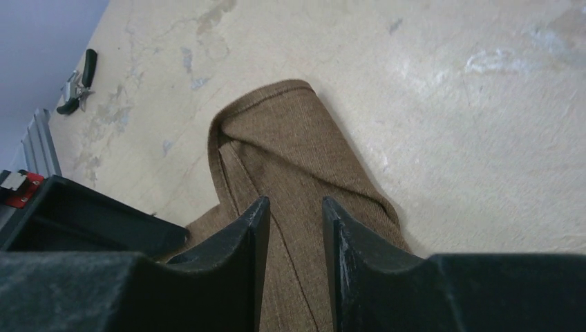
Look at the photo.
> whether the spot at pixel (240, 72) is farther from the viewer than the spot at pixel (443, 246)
Yes
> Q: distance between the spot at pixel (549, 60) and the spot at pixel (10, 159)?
79.3 cm
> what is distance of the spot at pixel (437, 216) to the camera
15.2 cm
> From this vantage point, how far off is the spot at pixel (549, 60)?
13.9 cm
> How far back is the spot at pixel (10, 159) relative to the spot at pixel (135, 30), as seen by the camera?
17.0 cm
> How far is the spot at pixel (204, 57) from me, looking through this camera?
29.5 cm
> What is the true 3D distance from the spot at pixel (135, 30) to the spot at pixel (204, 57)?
17.6 cm
